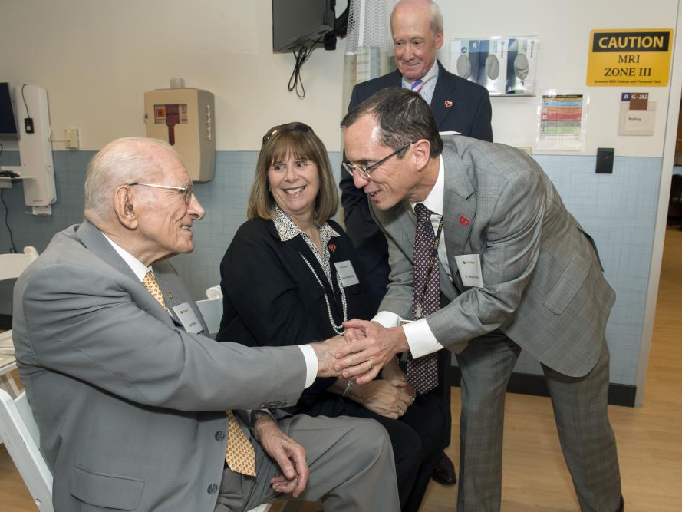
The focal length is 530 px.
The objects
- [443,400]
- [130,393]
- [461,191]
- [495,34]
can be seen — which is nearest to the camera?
[130,393]

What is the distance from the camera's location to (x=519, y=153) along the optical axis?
5.08ft

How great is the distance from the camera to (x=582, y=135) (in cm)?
280

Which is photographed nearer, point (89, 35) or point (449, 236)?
point (449, 236)

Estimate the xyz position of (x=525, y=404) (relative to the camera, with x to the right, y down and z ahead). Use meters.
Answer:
(1.07, 0.86, 3.02)

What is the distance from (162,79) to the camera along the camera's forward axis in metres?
3.56

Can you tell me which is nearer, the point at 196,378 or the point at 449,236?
the point at 196,378

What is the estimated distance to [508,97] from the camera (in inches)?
113

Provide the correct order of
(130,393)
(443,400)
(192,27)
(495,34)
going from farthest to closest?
(192,27) > (495,34) > (443,400) > (130,393)

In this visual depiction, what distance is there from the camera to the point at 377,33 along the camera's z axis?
9.05ft

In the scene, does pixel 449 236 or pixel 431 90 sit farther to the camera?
pixel 431 90

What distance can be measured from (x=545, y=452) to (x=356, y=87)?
199cm

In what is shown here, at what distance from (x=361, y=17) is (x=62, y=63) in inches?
92.9

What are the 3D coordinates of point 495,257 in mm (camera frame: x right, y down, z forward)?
(432, 4, 1469)

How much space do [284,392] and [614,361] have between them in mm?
2450

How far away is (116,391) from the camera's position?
107 cm

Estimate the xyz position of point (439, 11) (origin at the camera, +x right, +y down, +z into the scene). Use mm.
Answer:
(433, -1073, 2311)

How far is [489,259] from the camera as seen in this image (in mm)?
1483

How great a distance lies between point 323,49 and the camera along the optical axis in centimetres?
316

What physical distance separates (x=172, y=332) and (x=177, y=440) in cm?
26

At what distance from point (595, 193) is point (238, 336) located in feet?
7.06

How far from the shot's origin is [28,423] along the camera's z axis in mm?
1175

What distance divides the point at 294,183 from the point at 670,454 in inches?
87.0
